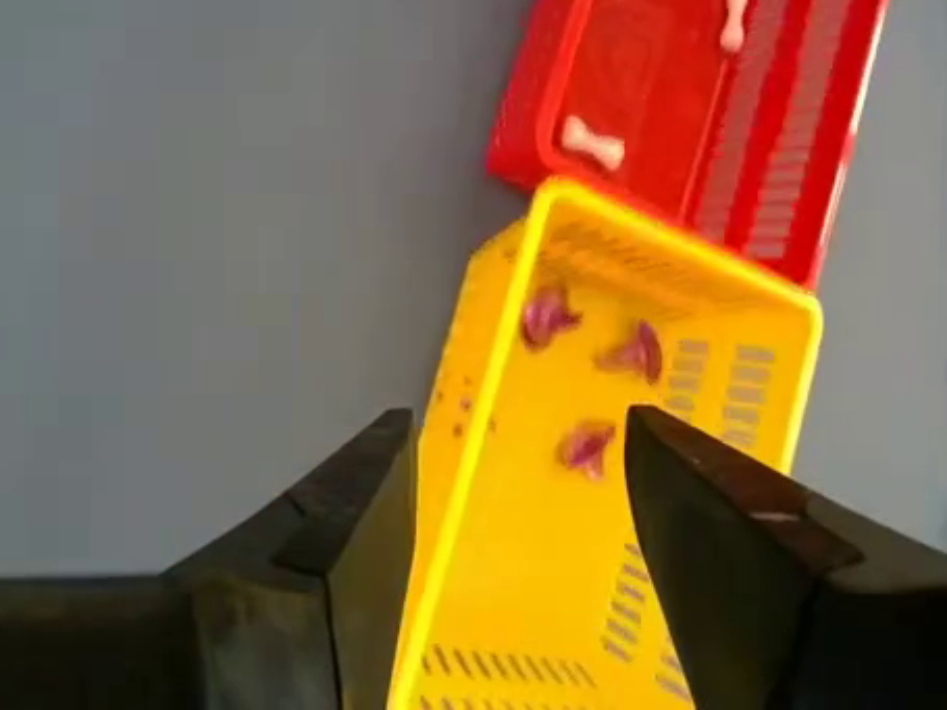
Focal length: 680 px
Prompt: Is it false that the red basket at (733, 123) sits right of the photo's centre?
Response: No.

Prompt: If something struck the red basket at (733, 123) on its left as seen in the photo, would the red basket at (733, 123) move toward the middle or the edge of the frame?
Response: The edge.

